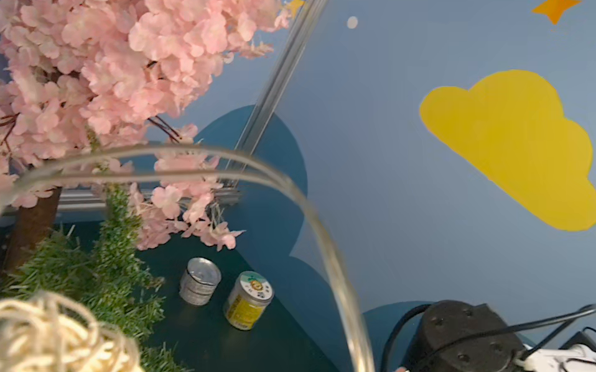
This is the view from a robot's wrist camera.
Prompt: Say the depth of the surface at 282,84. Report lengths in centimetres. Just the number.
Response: 103.0

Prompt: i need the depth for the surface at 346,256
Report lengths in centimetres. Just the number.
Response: 95.1

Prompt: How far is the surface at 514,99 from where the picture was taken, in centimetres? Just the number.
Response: 76.8

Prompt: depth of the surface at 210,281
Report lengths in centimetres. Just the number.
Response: 83.5

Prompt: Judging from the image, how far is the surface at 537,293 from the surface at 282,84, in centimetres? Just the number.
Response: 67.8

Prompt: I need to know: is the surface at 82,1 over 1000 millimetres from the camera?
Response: no

